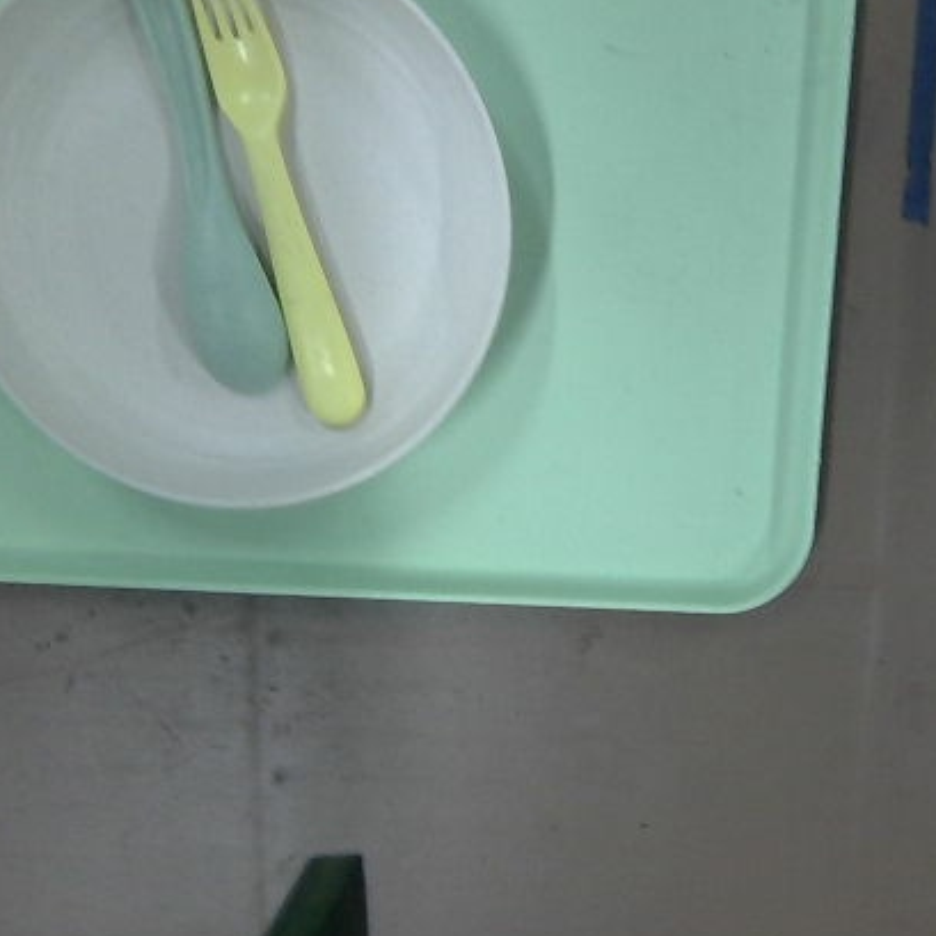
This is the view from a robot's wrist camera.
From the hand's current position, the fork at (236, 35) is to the left.
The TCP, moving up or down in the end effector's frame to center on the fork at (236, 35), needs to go 19.6 centimeters up.
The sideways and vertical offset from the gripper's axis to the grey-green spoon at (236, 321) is 14.7 centimeters left and 9.9 centimeters up.
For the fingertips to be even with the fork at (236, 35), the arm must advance 22.2 centimeters.
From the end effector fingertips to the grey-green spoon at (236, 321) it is 29.6 centimeters.
